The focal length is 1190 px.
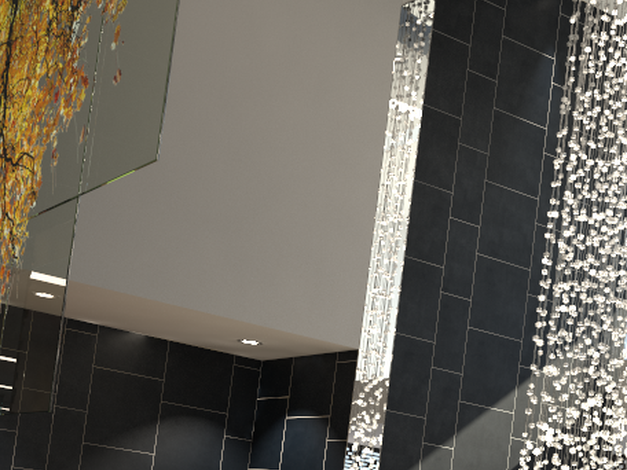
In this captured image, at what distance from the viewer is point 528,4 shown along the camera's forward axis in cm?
966

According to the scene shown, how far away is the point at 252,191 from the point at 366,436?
186 cm

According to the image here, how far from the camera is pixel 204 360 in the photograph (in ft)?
29.7

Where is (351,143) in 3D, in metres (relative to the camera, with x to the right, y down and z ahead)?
(0.26, -0.61, 8.51)

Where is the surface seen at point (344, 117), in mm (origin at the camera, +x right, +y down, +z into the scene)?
(209, -783, 8517)

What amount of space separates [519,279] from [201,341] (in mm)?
2480

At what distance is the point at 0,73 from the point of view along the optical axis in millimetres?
3948

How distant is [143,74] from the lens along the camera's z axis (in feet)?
9.62

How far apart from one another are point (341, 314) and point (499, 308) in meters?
1.47

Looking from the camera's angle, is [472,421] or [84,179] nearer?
[84,179]

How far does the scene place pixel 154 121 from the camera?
2.82m

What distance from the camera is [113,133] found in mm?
3014

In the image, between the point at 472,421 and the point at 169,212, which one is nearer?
the point at 169,212

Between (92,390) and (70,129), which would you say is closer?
(70,129)

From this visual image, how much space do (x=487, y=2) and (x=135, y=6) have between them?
6.68 metres

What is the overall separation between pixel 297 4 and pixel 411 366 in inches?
102

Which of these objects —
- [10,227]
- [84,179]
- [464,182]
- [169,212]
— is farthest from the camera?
[464,182]

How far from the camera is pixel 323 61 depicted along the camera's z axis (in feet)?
27.8

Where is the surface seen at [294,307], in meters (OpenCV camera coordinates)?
(-0.13, 0.49, 8.05)

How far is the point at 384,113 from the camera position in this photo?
872cm

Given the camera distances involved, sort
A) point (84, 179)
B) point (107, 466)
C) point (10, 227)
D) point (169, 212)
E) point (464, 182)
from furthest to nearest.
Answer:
point (464, 182) → point (107, 466) → point (169, 212) → point (10, 227) → point (84, 179)

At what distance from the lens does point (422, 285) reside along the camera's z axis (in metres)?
8.71

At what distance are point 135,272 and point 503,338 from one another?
3086mm
